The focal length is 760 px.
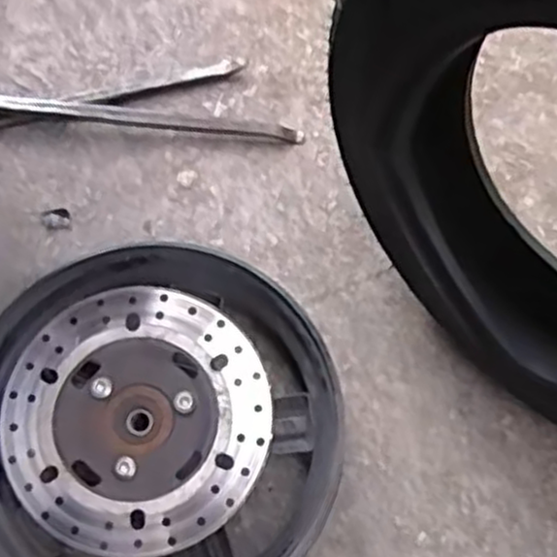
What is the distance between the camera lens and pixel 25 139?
2.274 ft

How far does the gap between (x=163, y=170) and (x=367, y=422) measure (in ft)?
0.919

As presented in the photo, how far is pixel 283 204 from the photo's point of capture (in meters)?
0.657

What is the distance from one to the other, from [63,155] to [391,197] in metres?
0.322

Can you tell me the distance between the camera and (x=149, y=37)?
2.395 feet

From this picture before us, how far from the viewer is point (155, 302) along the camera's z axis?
1.699ft

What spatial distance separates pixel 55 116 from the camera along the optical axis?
0.689 metres

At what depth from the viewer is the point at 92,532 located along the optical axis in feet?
1.516

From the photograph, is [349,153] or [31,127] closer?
[349,153]

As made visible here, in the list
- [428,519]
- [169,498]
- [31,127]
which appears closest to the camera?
[169,498]

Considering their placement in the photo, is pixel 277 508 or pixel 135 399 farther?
pixel 277 508

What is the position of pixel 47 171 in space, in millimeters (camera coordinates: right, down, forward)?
(-198, -87, 682)

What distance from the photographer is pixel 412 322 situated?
23.93 inches

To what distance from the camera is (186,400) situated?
495 mm

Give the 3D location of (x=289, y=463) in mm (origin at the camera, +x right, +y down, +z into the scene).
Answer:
(9, 143, 570)

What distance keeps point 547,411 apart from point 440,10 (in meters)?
0.293

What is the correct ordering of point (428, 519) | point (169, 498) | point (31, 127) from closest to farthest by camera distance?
1. point (169, 498)
2. point (428, 519)
3. point (31, 127)

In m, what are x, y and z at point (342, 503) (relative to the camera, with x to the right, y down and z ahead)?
(0.049, 0.173, 0.563)

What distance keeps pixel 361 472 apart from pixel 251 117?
1.057 ft

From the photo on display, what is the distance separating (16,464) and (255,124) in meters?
0.349

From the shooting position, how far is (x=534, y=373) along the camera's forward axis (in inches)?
19.98

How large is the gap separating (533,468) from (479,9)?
0.353 m
